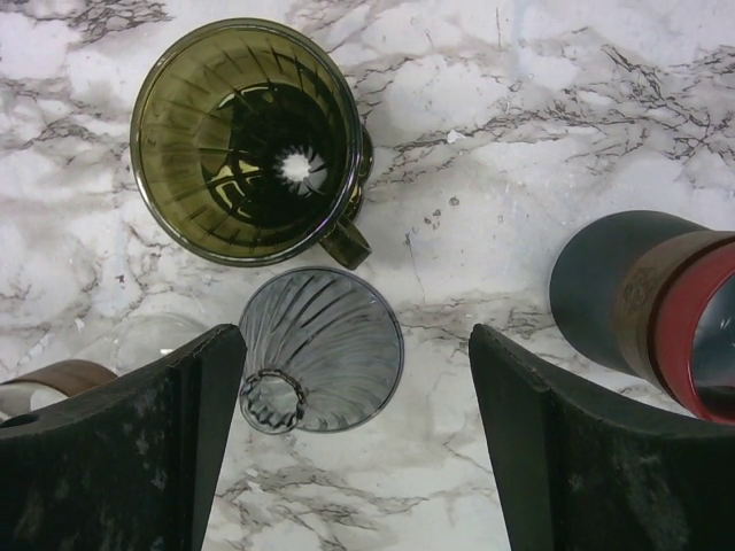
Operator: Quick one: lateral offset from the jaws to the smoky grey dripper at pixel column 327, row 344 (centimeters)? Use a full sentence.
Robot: The side offset from the fingertips to the smoky grey dripper at pixel column 327, row 344 works out to 2.1 centimeters to the left.
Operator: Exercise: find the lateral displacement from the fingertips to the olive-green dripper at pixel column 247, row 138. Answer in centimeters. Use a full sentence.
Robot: The left-right offset of the olive-green dripper at pixel column 247, row 138 with respect to the end effector is 6.2 centimeters to the left.
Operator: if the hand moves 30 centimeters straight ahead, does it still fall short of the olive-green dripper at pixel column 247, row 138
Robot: No
